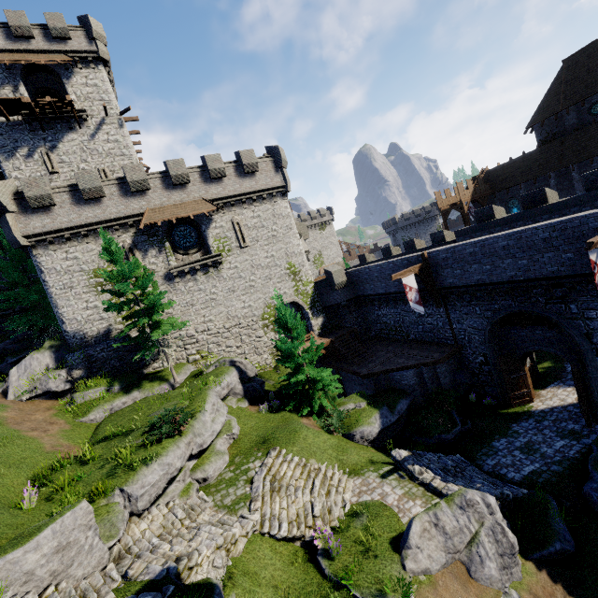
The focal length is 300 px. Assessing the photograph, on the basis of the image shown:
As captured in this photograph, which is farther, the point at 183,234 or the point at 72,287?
the point at 183,234

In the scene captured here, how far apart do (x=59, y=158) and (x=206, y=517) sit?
29522mm

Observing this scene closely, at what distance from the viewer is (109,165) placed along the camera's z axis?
26.7 meters

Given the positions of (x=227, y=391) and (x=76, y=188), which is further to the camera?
(x=76, y=188)

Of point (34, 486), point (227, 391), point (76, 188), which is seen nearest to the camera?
point (34, 486)

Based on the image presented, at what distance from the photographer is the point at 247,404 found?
1883 cm

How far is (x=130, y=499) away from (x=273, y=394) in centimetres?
1029

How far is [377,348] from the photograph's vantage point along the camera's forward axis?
25938 millimetres

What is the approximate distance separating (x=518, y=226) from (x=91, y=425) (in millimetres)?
27693

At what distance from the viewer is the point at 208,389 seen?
55.5ft

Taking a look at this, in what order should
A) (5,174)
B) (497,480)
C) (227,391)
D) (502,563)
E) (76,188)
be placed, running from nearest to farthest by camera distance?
(502,563) → (497,480) → (227,391) → (76,188) → (5,174)

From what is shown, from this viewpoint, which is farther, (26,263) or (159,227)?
(26,263)

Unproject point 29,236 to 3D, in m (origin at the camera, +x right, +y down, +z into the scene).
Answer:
(-17.57, -4.05, 19.48)

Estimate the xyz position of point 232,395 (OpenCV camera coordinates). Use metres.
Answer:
(-4.24, 6.14, 18.97)

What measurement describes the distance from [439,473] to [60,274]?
2536 centimetres

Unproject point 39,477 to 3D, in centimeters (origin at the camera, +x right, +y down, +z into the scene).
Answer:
(-1035, 714, 1193)

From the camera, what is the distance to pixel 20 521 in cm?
922

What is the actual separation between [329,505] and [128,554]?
7.14 meters

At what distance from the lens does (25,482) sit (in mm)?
11539

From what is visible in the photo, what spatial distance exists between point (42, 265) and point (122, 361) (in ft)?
26.9

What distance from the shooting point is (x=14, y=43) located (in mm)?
23844

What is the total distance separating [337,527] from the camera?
11148 mm

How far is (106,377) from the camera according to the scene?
19.4 metres
